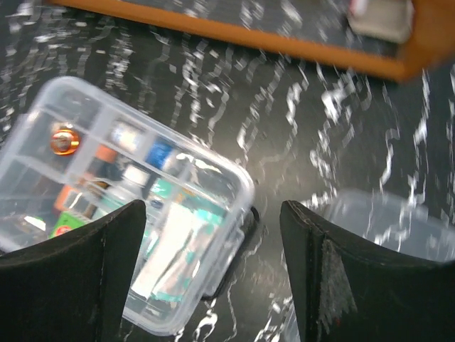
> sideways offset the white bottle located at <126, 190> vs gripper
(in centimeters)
left by 8.1 cm
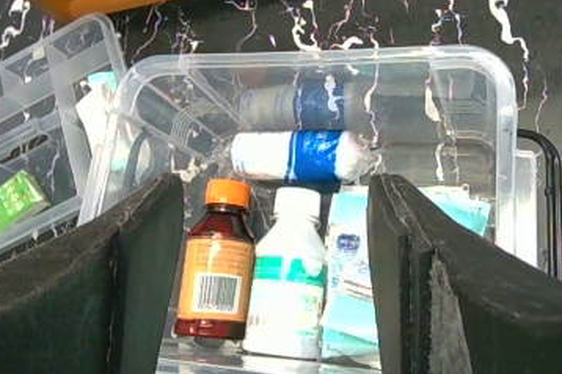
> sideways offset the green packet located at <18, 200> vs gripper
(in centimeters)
left by 20.7 cm
